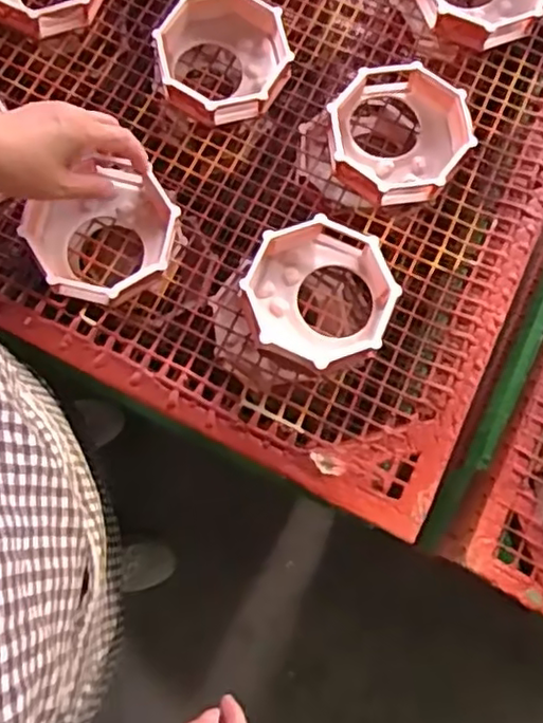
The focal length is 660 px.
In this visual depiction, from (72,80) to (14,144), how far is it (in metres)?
0.170

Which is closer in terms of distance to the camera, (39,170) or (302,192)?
(39,170)

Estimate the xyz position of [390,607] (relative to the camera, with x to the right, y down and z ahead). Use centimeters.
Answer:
(22.2, 45.2, 135.3)

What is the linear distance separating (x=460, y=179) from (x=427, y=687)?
1.056 m

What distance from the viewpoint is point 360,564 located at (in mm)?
1360

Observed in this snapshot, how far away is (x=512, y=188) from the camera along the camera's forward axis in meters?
0.579

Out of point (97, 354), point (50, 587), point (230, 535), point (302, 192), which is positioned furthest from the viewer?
point (230, 535)

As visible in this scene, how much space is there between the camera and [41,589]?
0.320 metres

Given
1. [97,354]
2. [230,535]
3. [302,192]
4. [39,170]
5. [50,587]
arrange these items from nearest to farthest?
[50,587] < [39,170] < [97,354] < [302,192] < [230,535]

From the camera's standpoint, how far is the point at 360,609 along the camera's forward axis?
1352mm

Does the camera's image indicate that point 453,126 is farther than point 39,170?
Yes

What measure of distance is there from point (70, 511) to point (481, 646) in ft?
3.909

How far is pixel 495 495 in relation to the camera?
0.602m

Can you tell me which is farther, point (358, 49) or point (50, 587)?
point (358, 49)

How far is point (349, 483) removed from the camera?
53.4cm

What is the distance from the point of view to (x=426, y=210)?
0.573 meters

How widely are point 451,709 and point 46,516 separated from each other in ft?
3.921

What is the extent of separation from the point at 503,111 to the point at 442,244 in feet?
0.495

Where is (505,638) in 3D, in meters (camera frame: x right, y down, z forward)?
(0.436, 0.505, 1.356)

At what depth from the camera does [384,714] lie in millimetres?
1309

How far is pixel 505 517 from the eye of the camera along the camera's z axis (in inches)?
23.59

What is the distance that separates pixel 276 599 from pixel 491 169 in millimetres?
967

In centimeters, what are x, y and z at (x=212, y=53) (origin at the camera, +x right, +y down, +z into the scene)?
(-5.7, -29.9, 59.8)
